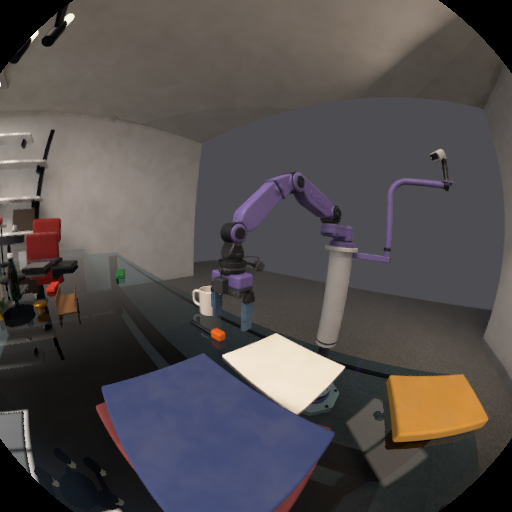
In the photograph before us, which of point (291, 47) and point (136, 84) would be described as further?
point (136, 84)

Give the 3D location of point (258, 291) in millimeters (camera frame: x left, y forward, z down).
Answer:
(-43, 3235, 613)

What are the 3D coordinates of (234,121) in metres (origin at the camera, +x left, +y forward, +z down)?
(0.376, 2.725, -2.354)

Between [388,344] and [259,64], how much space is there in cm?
335.2

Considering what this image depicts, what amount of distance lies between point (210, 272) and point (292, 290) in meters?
2.048

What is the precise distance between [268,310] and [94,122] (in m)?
4.149

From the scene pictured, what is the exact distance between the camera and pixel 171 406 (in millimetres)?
173

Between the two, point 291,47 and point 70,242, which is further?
point 70,242

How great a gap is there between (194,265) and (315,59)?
5164 millimetres

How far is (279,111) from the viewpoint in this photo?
235.2 centimetres

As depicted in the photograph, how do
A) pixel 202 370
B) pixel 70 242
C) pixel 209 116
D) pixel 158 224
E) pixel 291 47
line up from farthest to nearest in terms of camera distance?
pixel 158 224, pixel 209 116, pixel 70 242, pixel 291 47, pixel 202 370

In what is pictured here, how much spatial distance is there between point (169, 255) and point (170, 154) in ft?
6.649

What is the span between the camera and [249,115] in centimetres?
252.4

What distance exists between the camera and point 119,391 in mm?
168

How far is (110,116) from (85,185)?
1278mm

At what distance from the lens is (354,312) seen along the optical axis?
7.775 ft

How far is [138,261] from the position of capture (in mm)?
2966

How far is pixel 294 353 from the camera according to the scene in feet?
1.329

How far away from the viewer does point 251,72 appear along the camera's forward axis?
149.4cm

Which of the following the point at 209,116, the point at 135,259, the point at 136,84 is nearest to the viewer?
the point at 136,84

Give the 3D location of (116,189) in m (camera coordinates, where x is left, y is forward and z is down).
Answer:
(2.332, 2.432, -1.111)

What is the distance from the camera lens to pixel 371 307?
2521 millimetres

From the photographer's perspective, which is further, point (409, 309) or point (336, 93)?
point (409, 309)
